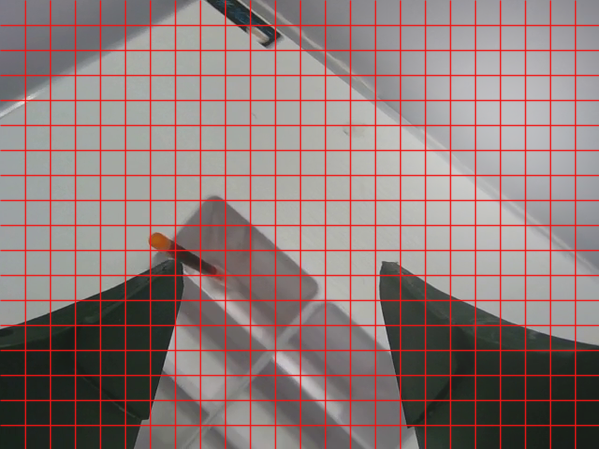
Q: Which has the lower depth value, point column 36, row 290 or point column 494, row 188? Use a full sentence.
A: Of the two, point column 36, row 290 and point column 494, row 188, the one nearest the camera is point column 36, row 290.
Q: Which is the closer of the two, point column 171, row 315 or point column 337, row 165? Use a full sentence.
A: Of point column 171, row 315 and point column 337, row 165, the shallower in depth is point column 171, row 315.
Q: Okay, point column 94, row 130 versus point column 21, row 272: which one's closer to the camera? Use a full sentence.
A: Of point column 94, row 130 and point column 21, row 272, nearest the camera position is point column 21, row 272.
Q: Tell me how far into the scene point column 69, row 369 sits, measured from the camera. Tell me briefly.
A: The depth of point column 69, row 369 is 0.076 m.
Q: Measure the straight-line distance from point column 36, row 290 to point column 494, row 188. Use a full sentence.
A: Point column 494, row 188 lies at a distance from point column 36, row 290 of about 0.524 m.
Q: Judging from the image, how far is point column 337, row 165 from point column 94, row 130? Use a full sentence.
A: The estimated distance from point column 94, row 130 to point column 337, row 165 is 0.265 m.
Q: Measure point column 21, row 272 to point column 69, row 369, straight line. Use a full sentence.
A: In the real scene, point column 21, row 272 and point column 69, row 369 are separated by 0.309 m, point to point.
